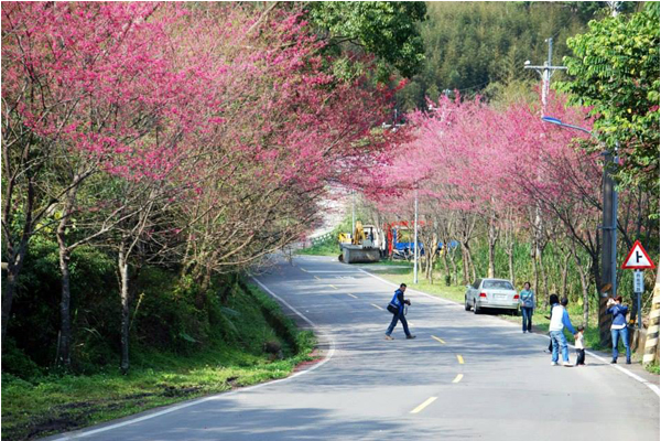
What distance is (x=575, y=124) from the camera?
119ft

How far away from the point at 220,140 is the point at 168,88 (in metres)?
4.30

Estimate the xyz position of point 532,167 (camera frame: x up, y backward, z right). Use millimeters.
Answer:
(1941, -35844, 7343)

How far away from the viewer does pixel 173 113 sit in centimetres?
1653

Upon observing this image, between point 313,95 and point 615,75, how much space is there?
33.9 ft

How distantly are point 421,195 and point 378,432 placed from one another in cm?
3932

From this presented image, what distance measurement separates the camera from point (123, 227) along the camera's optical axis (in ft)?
67.3

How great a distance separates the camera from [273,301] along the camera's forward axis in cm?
4347

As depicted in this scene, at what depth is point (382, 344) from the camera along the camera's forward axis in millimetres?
28078

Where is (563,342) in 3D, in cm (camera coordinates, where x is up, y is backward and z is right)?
(-285, -2311, 546)

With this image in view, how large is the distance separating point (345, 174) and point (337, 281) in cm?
3001

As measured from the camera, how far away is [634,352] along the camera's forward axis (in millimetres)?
25547

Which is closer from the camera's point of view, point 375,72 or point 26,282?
point 26,282

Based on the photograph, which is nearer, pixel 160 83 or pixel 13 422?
pixel 13 422

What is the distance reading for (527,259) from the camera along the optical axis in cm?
4781

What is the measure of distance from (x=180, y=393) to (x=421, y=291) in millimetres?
33842

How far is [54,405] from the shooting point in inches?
614

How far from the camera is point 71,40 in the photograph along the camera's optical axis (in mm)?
14695

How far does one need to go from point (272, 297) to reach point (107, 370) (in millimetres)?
25994

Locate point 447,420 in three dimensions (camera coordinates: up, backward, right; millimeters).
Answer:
(-2811, -13875, 1650)

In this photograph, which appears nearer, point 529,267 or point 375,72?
point 375,72

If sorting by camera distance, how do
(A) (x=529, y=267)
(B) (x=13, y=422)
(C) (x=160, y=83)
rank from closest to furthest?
1. (B) (x=13, y=422)
2. (C) (x=160, y=83)
3. (A) (x=529, y=267)

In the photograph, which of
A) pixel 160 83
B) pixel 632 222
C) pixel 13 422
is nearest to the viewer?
pixel 13 422
